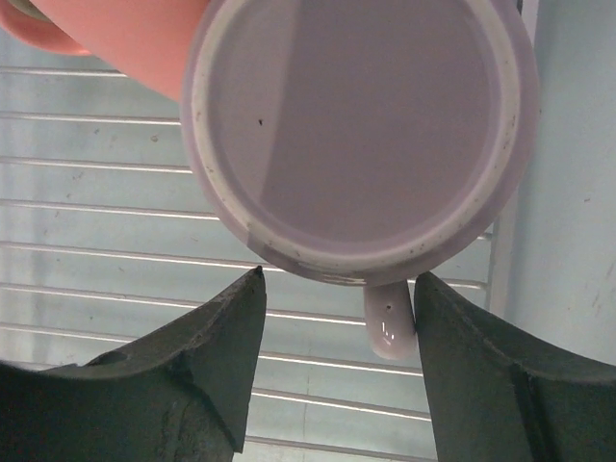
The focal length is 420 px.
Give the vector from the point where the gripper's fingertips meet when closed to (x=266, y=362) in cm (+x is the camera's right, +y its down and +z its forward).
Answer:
(-3.7, 6.6, 11.6)

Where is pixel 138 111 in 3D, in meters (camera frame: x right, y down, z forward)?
(-0.105, -0.075, 0.267)

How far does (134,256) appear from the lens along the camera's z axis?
0.277 m

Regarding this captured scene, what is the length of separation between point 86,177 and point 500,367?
11.02 inches

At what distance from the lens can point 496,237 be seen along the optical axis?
0.750 ft

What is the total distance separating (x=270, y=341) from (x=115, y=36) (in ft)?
0.603

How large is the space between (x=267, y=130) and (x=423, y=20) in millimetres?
48

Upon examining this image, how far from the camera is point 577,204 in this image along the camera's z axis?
218 mm

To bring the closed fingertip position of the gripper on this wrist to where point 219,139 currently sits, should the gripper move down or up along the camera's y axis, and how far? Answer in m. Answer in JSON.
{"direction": "up", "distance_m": 0.041}

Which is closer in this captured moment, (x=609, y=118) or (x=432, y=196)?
(x=432, y=196)

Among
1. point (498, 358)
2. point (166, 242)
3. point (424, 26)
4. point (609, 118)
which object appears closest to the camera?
point (498, 358)

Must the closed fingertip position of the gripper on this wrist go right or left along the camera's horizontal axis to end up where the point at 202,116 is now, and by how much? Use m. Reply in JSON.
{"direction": "left", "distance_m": 0.038}

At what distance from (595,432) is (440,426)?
68 mm

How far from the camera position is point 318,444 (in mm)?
263

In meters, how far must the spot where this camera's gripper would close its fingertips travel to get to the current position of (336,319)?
0.110

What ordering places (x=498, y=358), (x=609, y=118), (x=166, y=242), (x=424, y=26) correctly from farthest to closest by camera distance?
(x=166, y=242), (x=609, y=118), (x=424, y=26), (x=498, y=358)

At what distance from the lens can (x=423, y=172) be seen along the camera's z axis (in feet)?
0.341

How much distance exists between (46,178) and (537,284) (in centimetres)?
31.4

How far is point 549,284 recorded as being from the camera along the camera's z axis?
225 millimetres

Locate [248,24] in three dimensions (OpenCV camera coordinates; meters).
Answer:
(-0.015, -0.052, 0.107)

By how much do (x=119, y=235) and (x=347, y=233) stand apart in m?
0.214

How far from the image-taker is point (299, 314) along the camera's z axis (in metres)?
0.257

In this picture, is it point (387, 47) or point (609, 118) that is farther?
point (609, 118)

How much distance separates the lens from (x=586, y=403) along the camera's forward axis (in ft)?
0.146

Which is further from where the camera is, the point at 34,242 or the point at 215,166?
the point at 34,242

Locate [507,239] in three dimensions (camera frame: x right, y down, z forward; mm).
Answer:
(114, 5, 227)

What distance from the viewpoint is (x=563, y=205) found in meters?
0.220
